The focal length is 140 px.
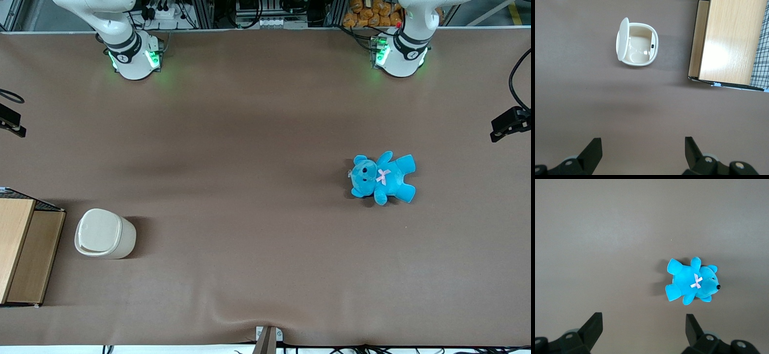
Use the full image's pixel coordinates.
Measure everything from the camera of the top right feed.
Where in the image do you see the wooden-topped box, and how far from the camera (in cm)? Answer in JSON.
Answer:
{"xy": [728, 40], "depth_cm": 40.4}

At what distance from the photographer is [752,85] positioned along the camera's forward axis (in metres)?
0.41

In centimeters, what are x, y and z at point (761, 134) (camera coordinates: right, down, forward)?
(47.1, 20.6, 61.1)

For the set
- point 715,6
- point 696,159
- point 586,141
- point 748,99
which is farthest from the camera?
point 586,141

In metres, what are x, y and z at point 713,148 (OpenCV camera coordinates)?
(0.269, 0.272, 0.624)

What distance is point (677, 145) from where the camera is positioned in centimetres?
62.7

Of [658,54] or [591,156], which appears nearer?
[591,156]

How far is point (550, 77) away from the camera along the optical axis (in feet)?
1.96

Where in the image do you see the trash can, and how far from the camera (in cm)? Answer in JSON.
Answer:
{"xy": [637, 46], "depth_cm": 56.6}

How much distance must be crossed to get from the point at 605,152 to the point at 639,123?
0.703 ft

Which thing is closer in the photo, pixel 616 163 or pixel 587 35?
pixel 587 35

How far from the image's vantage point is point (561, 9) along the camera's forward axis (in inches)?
21.89

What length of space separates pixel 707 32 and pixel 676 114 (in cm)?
34.6

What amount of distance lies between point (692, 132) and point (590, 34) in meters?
0.60

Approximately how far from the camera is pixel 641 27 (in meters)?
0.44

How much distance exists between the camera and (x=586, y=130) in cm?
62.7

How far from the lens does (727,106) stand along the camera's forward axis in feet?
1.96

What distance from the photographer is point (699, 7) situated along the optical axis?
0.53m

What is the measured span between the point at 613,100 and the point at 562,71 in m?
0.25
